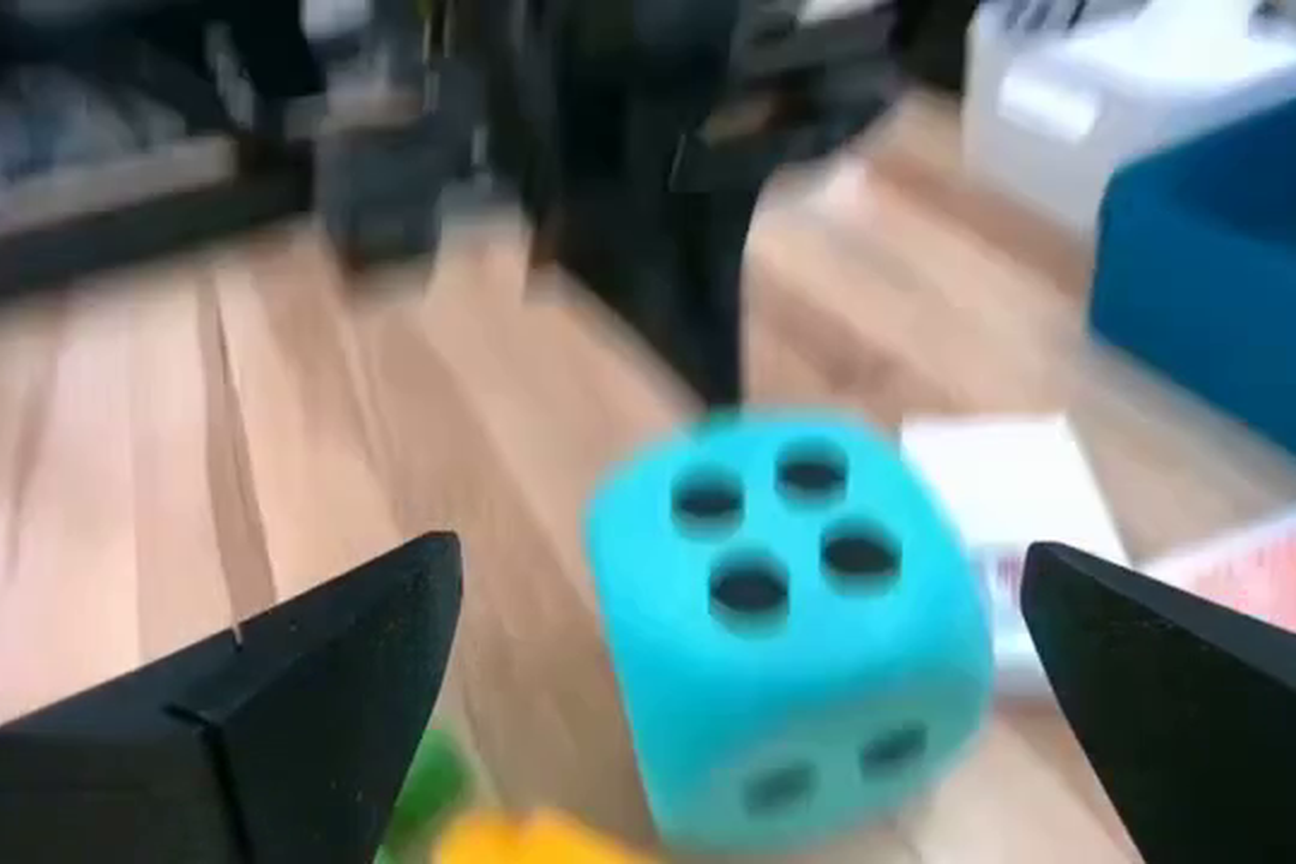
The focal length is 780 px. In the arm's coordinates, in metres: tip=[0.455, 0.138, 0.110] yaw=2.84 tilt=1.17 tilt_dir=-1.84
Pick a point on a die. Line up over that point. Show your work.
Die: at (793, 601)
Where the gripper would land: (753, 731)
Offset right in the picture ≈ 0.009 m
Offset up in the picture ≈ 0.024 m
Picture right, in the arm's axes = (cos(yaw), sin(yaw)) = (cos(2.84), sin(2.84)) = (-0.955, 0.297)
Picture up, in the arm's axes = (-sin(yaw), cos(yaw)) = (-0.297, -0.955)
Move = offset right * picture right + offset up * picture up = 0.009 * (-0.955, 0.297) + 0.024 * (-0.297, -0.955) = (-0.016, -0.020) m
Target = tip + move = (0.455, 0.138) + (-0.016, -0.020) = (0.439, 0.118) m
Distance to move = sqrt((-0.016)^2 + (-0.020)^2) = 0.026 m
Lined up already (within 0.02 m)? 0.026 >= 0.02, so no
